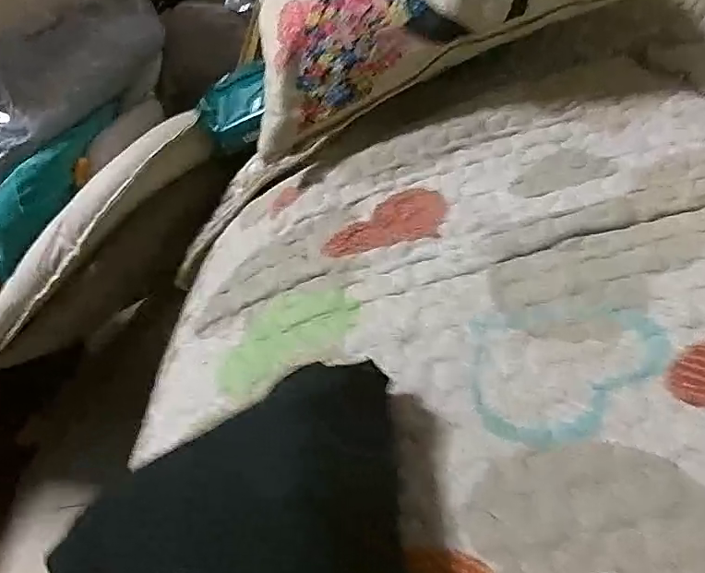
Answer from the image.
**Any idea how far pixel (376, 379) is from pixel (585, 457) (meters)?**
0.099 meters.

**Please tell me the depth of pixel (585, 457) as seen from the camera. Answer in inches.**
8.4 inches.

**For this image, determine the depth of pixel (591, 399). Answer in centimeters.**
23.4 centimeters.

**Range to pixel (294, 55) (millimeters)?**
468 millimeters.

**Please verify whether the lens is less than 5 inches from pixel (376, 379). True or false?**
False.

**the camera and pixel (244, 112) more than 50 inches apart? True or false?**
False.

